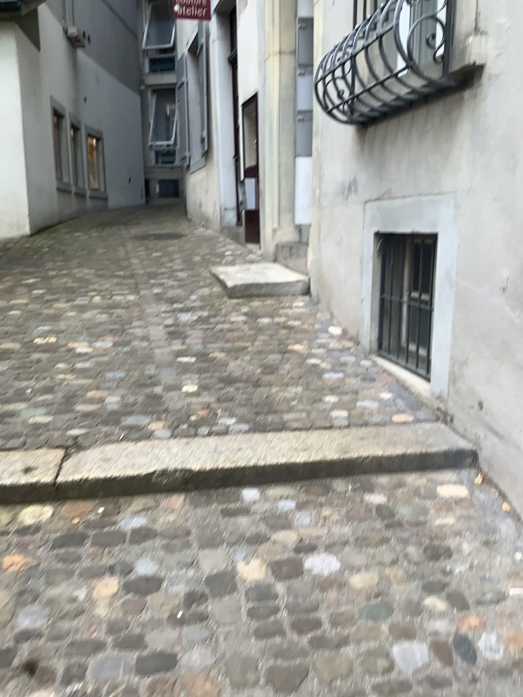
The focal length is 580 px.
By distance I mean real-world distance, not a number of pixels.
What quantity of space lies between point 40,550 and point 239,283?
2.99 metres

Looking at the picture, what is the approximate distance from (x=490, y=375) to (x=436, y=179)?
3.15 ft

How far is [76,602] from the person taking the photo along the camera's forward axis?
173cm

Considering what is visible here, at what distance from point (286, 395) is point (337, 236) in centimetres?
152

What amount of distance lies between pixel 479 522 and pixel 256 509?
81 cm

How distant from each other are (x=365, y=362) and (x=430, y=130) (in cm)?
130

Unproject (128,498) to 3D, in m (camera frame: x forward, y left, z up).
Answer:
(2.16, 0.49, -0.59)

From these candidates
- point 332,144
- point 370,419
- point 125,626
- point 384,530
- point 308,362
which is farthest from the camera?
point 332,144

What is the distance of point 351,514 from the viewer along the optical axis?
213 centimetres

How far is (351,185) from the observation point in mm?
3764

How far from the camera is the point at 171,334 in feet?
11.9

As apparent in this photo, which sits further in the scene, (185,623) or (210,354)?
(210,354)

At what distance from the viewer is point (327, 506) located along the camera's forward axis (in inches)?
85.4

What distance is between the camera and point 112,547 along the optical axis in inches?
76.3

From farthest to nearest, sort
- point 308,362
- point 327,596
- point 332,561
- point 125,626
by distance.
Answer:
point 308,362 → point 332,561 → point 327,596 → point 125,626

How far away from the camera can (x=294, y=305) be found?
4270 millimetres

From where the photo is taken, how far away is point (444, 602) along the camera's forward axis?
1.77m

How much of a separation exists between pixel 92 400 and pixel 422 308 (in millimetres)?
1829

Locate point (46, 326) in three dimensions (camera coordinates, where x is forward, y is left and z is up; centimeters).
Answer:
(367, 135, 9)

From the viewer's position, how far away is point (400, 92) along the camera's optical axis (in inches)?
103

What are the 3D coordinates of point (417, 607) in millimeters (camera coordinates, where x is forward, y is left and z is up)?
(1754, -472, -805)

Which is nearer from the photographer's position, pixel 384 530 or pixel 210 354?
pixel 384 530

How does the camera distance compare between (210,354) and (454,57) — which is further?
(210,354)
